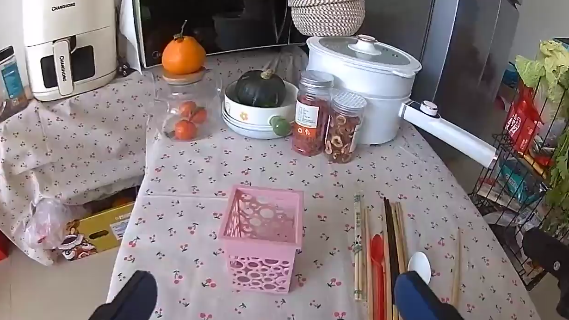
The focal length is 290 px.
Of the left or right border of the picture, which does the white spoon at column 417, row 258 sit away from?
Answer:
Left
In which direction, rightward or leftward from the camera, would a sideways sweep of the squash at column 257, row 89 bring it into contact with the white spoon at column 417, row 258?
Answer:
Rightward
